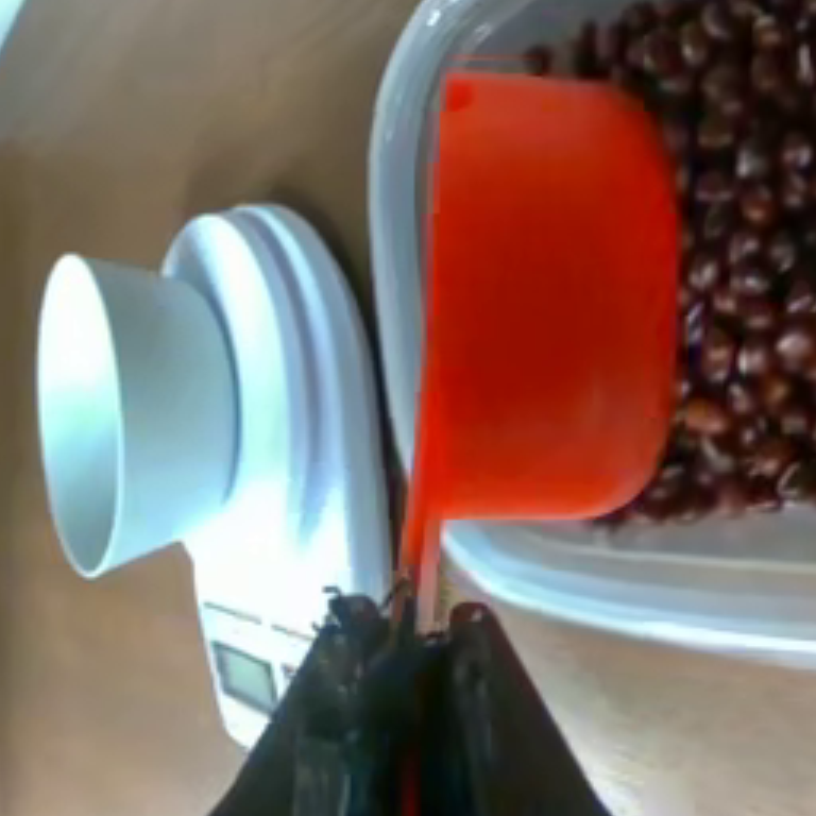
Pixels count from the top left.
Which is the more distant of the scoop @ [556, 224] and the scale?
The scale.

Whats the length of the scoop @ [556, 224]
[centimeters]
Around 5.7 cm.

